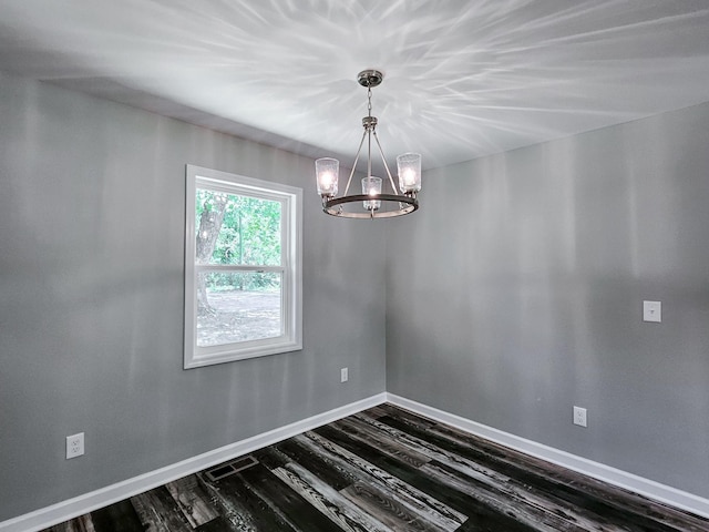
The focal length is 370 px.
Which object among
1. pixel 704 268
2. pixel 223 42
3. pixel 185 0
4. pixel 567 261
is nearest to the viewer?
pixel 185 0

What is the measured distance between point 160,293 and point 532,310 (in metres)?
2.67

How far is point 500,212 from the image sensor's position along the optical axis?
3053 millimetres

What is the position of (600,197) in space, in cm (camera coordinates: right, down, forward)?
(167, -46, 253)

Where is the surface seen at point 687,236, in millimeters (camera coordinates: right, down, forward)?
(1978, -174, 2211)

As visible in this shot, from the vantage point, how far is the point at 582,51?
5.58ft

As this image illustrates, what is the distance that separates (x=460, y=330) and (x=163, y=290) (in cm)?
238

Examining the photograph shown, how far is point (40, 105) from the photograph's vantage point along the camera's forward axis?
201 cm

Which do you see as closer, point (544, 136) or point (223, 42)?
point (223, 42)

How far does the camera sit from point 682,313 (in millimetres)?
2215

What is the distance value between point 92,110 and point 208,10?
1213mm

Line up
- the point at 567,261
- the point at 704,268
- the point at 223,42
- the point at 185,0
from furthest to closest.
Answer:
the point at 567,261, the point at 704,268, the point at 223,42, the point at 185,0

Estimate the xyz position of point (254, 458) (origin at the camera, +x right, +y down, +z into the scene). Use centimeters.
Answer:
(-73, 140, 271)

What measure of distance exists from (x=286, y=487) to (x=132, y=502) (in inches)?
35.0

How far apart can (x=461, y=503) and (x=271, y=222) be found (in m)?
2.38

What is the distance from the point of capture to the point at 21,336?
76.3 inches

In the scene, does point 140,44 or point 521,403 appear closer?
point 140,44

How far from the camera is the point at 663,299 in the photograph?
2.28 m

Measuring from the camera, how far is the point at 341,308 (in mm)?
3504

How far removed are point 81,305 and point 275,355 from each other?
53.8 inches

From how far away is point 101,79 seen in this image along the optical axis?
1967 mm

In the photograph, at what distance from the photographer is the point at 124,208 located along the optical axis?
2.28 m

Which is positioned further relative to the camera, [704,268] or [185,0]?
[704,268]
